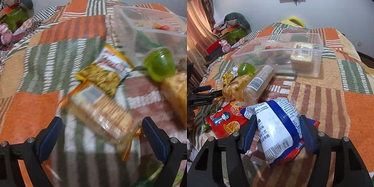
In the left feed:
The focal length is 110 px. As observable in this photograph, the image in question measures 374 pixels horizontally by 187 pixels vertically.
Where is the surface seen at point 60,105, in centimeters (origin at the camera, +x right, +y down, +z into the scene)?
(-4.7, 1.7, 14.8)

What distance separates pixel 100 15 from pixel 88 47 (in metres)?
0.161

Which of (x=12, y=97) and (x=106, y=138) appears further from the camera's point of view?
(x=12, y=97)

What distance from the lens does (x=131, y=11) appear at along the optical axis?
193 millimetres

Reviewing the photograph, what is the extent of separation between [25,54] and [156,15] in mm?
353

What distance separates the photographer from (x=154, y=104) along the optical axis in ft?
0.438

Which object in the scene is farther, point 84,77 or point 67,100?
point 84,77

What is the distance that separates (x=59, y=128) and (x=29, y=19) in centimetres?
111.7

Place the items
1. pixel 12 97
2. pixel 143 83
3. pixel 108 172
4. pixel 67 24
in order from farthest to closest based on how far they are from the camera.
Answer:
pixel 67 24
pixel 12 97
pixel 143 83
pixel 108 172

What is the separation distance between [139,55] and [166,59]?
42 millimetres

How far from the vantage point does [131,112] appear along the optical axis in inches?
5.42

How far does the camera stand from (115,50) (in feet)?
0.540

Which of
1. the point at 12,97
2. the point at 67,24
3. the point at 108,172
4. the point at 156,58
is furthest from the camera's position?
the point at 67,24

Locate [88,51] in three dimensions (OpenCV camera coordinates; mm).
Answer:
(-12, -80, 193)

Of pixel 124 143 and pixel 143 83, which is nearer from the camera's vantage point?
pixel 124 143

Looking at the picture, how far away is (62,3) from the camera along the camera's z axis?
1.043m

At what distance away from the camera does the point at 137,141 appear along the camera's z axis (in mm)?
113

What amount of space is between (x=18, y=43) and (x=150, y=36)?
0.344 meters

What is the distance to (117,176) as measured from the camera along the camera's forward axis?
9.2 centimetres

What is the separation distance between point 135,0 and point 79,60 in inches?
62.90

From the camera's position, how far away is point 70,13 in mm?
424

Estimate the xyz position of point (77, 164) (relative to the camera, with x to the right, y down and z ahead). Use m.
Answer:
(-0.020, 0.082, 0.104)

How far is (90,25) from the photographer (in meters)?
0.233
